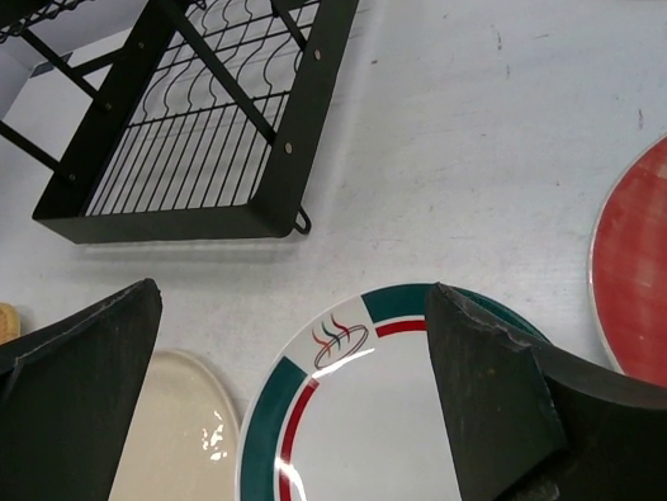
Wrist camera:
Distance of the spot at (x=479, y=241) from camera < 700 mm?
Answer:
Yes.
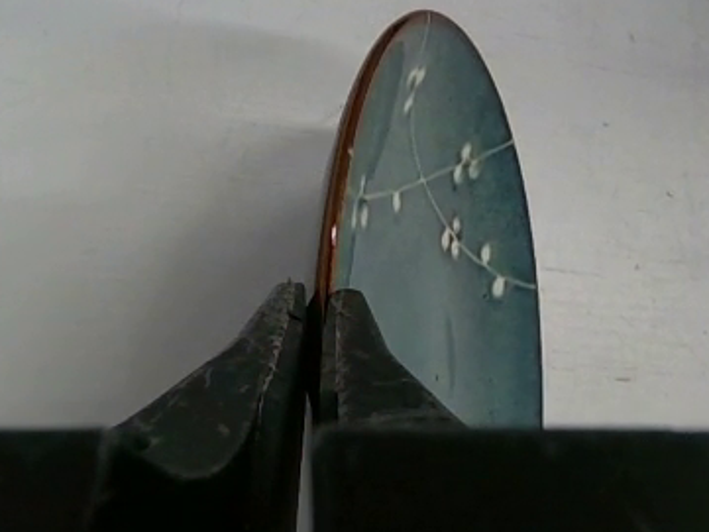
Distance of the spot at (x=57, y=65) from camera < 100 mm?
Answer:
No.
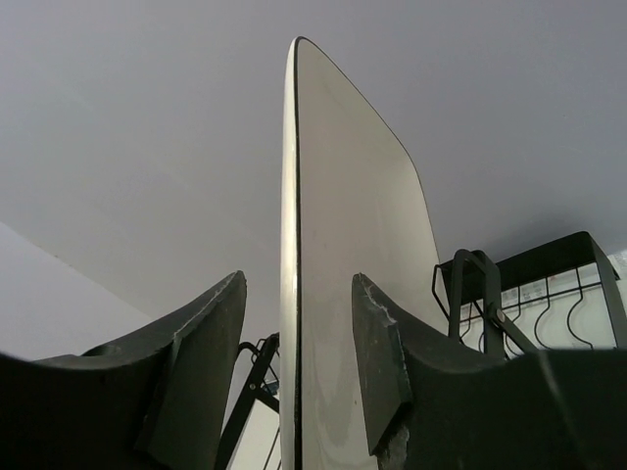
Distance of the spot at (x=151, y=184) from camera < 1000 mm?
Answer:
Yes.
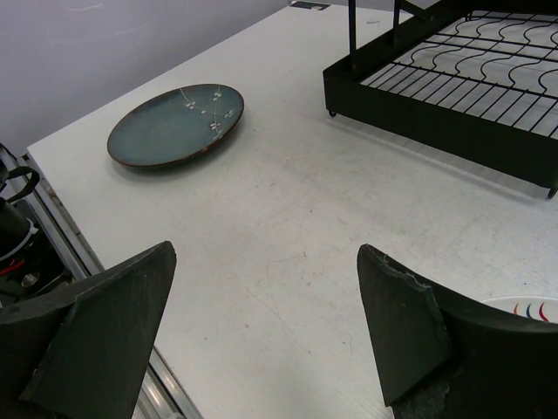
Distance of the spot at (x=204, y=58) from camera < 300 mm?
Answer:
No.
